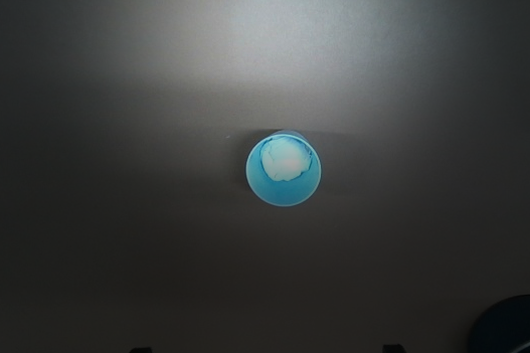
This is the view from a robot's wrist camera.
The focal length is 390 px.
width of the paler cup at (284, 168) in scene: 85 mm
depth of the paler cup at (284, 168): 458 mm
